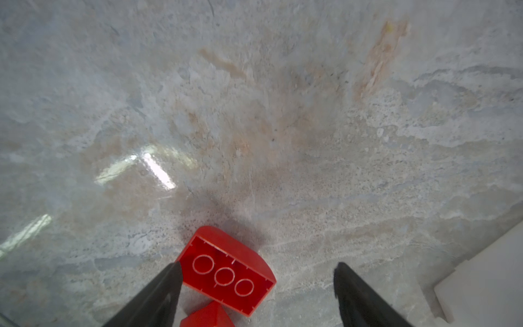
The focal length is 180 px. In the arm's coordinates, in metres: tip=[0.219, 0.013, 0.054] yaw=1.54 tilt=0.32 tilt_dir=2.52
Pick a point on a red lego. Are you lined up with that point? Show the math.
Red lego: pixel (224, 269)
Going straight down, the gripper lands at: (248, 225)
Error right in the image ≈ -0.018 m
Error up in the image ≈ -0.018 m
Image right, in the arm's axes = (cos(yaw), sin(yaw)) = (cos(1.54), sin(1.54)) = (0.031, 1.000)
Image up, in the arm's axes = (-sin(yaw), cos(yaw)) = (-1.000, 0.031)
Move = error right × image right + error up × image up = -0.018 × (0.031, 1.000) + (-0.018) × (-1.000, 0.031) = (0.017, -0.019) m
Target = tip + move = (0.219, 0.013) + (0.017, -0.019) = (0.236, -0.006) m
Length of the move = √(0.017² + (-0.019)²) = 0.025 m
Lined up (within 0.02 m)? 0.025 ≥ 0.02, so no
